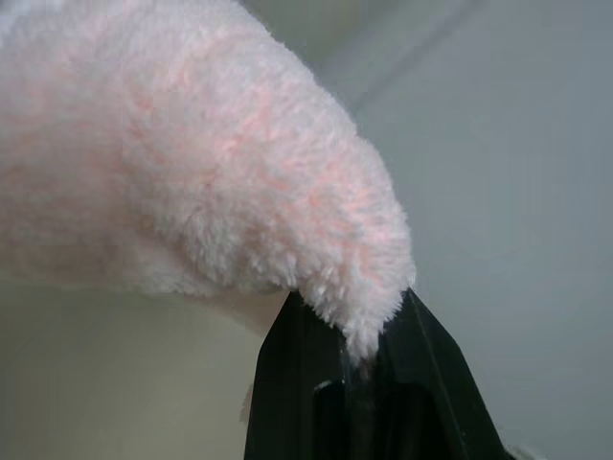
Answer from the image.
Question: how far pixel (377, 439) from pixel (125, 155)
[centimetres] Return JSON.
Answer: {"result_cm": 6.7}

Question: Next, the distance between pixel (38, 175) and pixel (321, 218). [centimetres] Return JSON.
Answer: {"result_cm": 5.3}

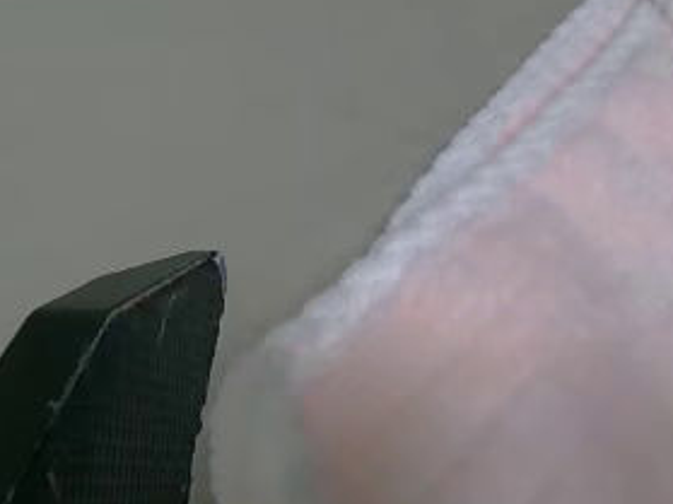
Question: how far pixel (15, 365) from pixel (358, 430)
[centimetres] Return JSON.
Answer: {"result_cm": 8.3}

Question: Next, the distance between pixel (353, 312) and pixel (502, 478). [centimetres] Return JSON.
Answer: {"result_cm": 3.8}

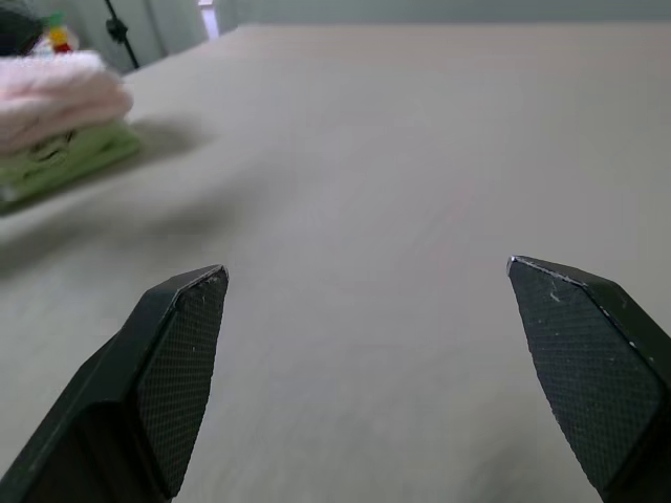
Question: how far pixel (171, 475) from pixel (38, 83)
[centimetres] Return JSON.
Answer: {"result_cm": 39.7}

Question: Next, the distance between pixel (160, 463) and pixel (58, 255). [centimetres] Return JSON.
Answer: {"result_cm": 31.0}

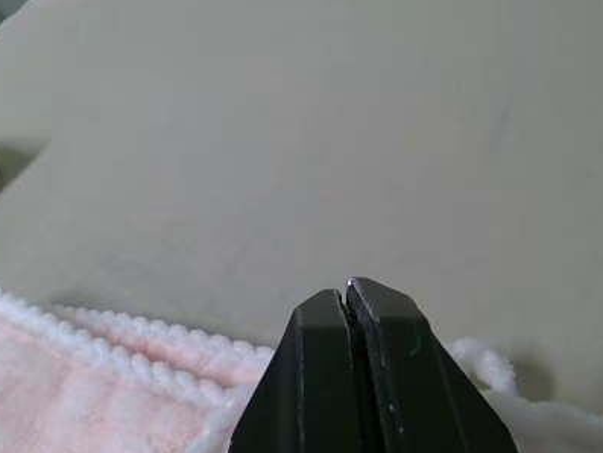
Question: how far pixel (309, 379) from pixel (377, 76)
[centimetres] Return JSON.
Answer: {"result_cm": 21.5}

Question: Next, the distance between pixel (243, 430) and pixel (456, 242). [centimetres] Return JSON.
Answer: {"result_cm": 12.9}

